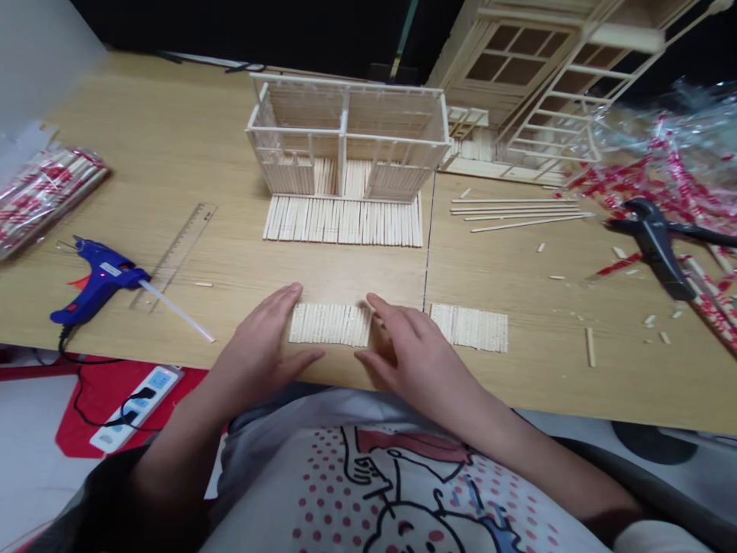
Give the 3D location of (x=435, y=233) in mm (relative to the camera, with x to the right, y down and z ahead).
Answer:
(91, -80, 359)

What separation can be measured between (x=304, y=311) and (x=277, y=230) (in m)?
0.146

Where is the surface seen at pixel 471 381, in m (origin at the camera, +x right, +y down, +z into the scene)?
(0.085, 0.118, 0.220)

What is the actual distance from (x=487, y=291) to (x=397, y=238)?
147 mm

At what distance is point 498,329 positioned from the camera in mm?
321

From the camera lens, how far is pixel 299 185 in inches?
12.30

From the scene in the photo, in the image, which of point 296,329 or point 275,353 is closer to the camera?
point 275,353

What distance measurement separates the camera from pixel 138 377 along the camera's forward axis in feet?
1.459

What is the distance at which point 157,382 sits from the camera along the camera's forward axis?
1.361 feet

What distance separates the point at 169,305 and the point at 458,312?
0.350m

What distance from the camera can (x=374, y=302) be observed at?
254 millimetres

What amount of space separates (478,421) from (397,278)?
19.6cm

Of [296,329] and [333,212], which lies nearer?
[296,329]

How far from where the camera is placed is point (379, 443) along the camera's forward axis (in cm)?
21.2

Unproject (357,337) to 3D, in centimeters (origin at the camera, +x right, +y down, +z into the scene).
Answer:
(-1.4, 9.5, 28.4)

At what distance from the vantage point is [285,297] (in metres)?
0.238

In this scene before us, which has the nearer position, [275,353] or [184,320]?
[275,353]

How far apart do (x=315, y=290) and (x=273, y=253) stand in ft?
0.284

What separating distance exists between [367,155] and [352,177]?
0.148 ft

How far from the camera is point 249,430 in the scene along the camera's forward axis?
12.49 inches

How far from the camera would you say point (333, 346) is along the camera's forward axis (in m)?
0.277
